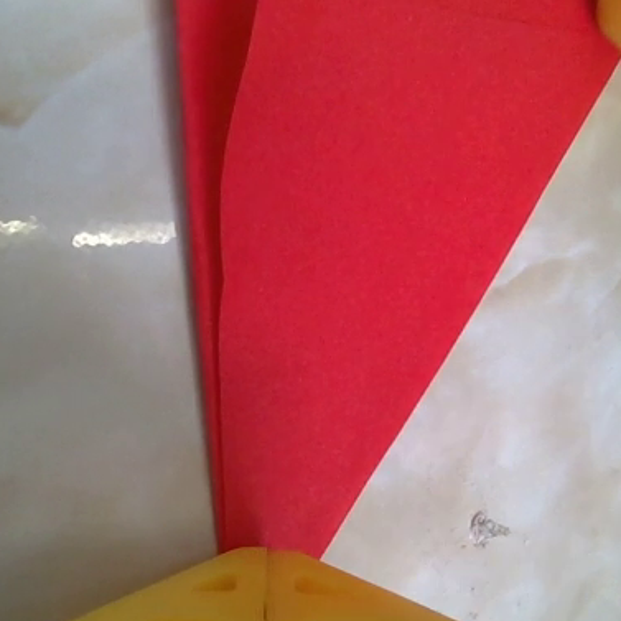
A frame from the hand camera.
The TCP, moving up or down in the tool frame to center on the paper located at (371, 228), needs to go 4.6 centimeters up.
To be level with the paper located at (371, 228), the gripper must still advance 2.2 centimeters.
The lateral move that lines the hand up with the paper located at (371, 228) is 1.5 centimeters to the right.
